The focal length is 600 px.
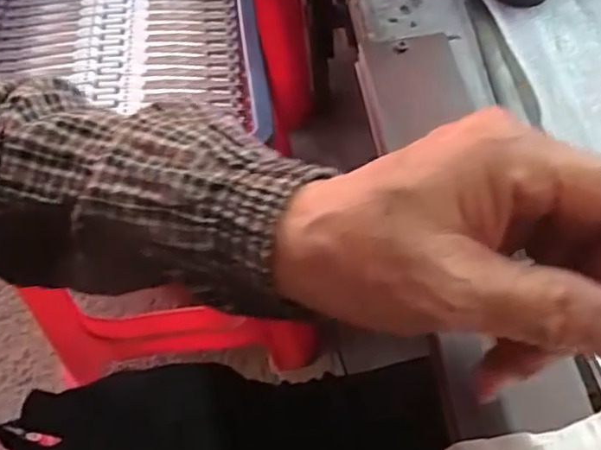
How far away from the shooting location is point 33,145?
0.236 metres

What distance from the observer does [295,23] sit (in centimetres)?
99.3

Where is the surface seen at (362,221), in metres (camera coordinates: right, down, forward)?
(0.018, -0.002, 0.172)

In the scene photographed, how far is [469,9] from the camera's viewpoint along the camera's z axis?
0.350 meters

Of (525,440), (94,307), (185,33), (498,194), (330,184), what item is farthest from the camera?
(94,307)

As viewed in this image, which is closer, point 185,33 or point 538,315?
point 538,315

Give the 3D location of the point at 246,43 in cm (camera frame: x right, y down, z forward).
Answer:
(-5.3, -18.0, 57.7)

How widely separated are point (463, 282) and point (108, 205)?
0.120m

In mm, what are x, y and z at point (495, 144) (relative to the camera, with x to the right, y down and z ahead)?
(53, -22, 163)

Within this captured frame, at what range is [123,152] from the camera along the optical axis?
21.5cm

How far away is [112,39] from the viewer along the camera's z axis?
1.888ft

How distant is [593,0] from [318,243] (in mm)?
269

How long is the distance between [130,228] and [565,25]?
26.8cm

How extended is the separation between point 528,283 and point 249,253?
81 mm

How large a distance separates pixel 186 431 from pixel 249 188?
0.999ft

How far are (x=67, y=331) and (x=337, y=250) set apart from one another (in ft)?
2.232

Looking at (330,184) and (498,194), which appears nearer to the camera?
(498,194)

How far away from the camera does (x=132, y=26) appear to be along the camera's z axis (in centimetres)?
58.2

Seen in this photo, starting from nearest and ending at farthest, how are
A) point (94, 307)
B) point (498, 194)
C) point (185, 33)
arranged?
point (498, 194) < point (185, 33) < point (94, 307)

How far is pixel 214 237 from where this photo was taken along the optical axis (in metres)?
0.196

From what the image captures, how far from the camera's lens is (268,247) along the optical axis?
185 millimetres

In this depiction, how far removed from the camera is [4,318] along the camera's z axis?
38.76 inches

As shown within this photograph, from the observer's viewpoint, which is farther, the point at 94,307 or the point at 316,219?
the point at 94,307
